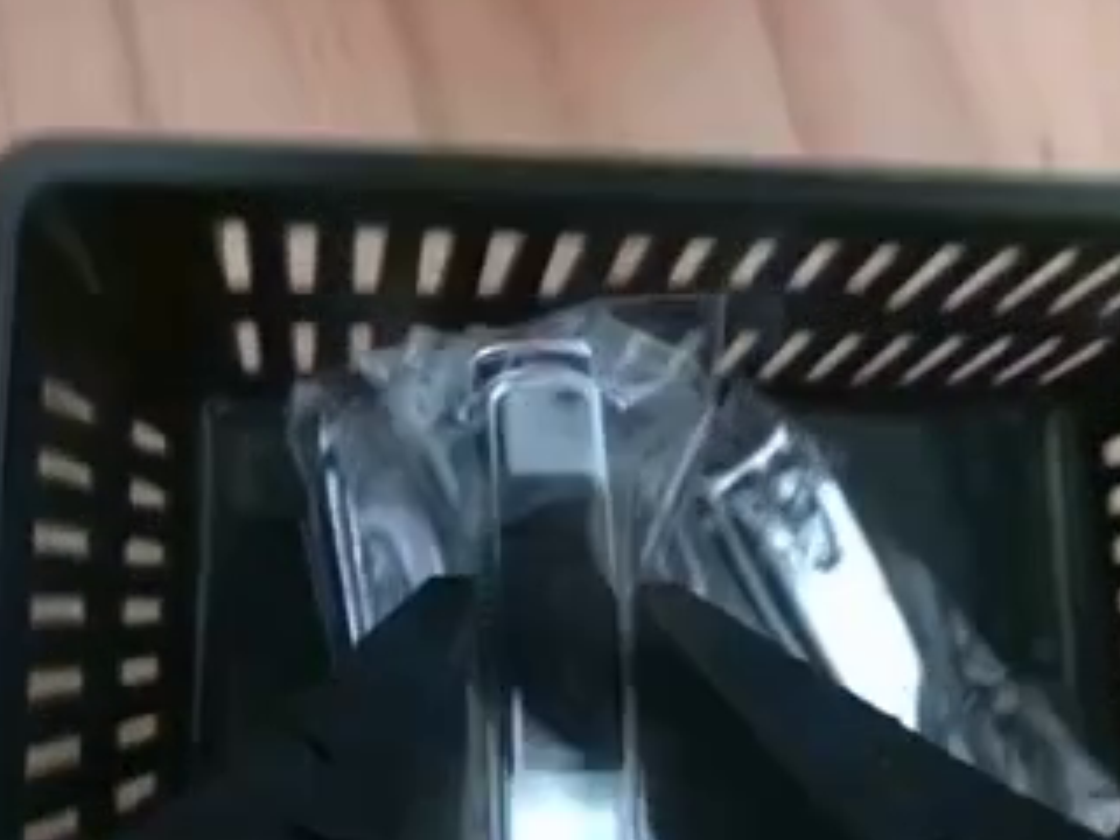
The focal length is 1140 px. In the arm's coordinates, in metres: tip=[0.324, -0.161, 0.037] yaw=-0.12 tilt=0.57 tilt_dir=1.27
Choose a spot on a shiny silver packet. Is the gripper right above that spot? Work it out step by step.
Shiny silver packet: pixel (544, 547)
Spot straight below the gripper: (573, 622)
Error right in the picture ≈ -0.003 m
Error up in the picture ≈ 0.007 m
Picture right, in the arm's axes = (cos(yaw), sin(yaw)) = (cos(-0.12), sin(-0.12)) = (0.993, -0.120)
Picture up, in the arm's axes = (-sin(yaw), cos(yaw)) = (0.120, 0.993)
Move = error right · picture right + error up · picture up = -0.003 · (0.993, -0.120) + 0.007 · (0.120, 0.993) = (-0.002, 0.007) m
New position = tip + move = (0.324, -0.161) + (-0.002, 0.007) = (0.322, -0.154) m
Distance to move = √((-0.002)² + 0.007²) = 0.007 m
Lined up (within 0.02 m)? 0.007 < 0.02, so yes
